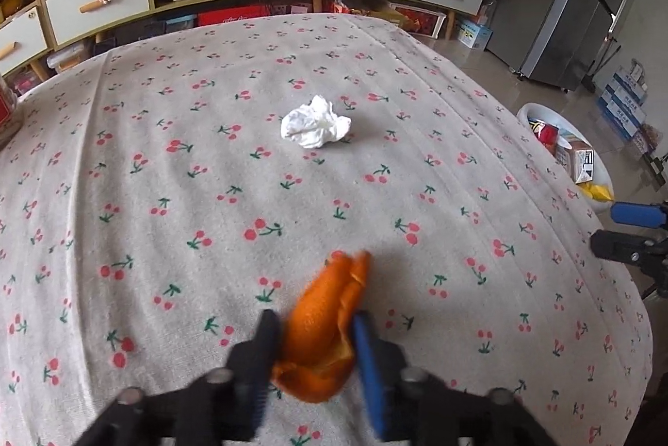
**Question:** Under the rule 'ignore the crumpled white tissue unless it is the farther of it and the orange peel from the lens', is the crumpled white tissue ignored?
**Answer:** no

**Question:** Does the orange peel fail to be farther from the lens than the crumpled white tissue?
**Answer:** yes

